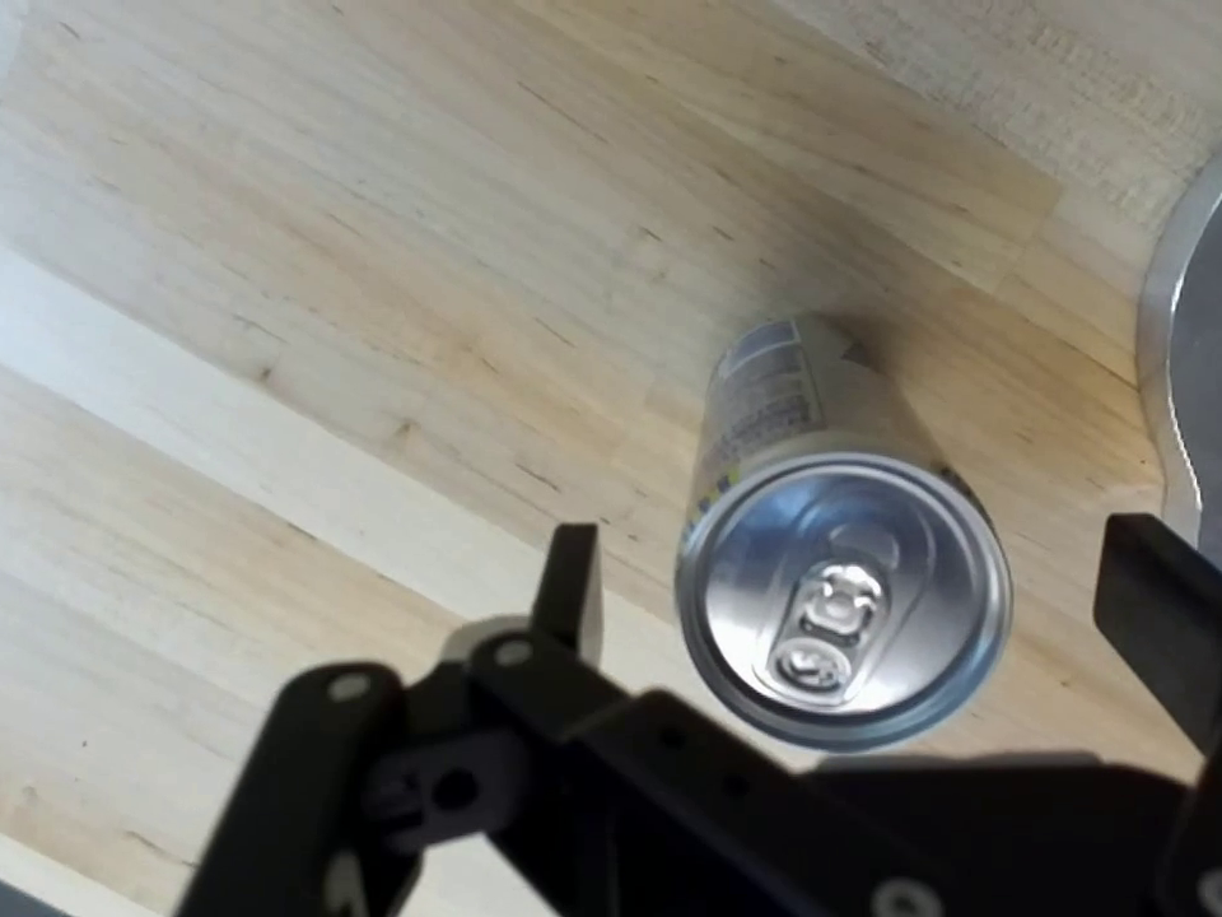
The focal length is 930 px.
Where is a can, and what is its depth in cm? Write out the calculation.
Pixel: (844, 575)
Edges: (687, 642), (941, 455)
Size in pixels = √((941 − 687)² + (642 − 455)²) = 315 px
Physical size ≈ 5.1 cm
Depth = focal length × physical size / size in pixels = 930 × 5.1 / 315 = 15.1 cm
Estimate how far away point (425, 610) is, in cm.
29.8
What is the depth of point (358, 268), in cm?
26.9
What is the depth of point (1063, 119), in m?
0.245
